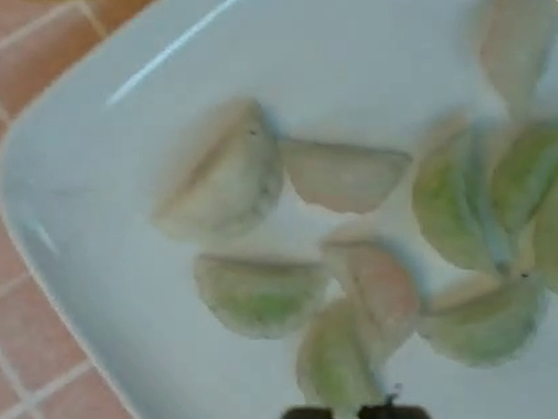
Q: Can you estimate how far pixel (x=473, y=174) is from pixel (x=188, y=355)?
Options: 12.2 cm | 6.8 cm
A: 12.2 cm
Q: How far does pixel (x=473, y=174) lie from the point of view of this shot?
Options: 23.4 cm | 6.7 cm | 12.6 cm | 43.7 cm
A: 43.7 cm
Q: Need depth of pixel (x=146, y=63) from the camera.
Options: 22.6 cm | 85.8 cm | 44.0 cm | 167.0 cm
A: 44.0 cm
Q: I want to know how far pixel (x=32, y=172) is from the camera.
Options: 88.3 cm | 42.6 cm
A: 42.6 cm
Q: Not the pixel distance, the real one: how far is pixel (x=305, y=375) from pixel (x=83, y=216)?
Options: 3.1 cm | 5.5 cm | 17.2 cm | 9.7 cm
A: 9.7 cm
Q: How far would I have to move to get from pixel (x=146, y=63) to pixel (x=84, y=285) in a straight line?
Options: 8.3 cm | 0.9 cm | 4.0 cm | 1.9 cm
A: 8.3 cm
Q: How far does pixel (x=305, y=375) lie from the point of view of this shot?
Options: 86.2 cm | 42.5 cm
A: 42.5 cm
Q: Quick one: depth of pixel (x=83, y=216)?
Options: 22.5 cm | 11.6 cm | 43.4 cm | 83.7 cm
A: 43.4 cm
